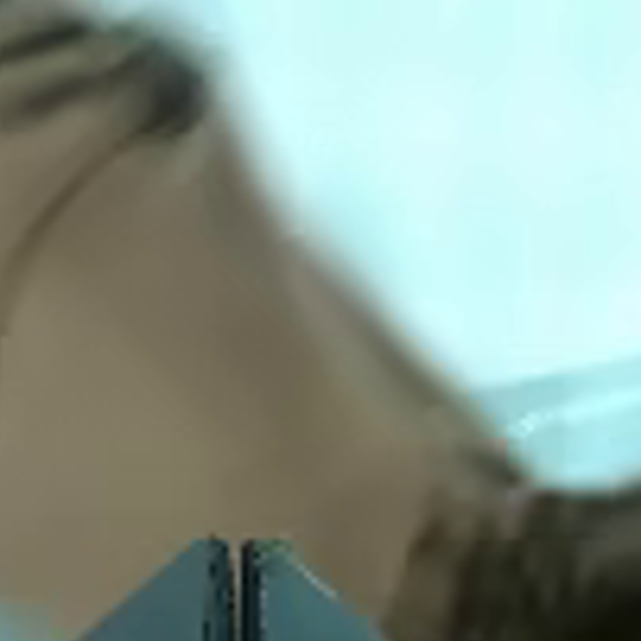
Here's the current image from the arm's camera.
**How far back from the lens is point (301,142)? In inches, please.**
~19.2 in

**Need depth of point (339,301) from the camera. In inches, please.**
~19.5 in

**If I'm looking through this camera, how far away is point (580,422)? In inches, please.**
~24.9 in

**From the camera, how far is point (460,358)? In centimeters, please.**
~56.3 cm

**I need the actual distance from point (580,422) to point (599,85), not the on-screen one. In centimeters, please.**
~13.7 cm

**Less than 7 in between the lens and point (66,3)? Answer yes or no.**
no

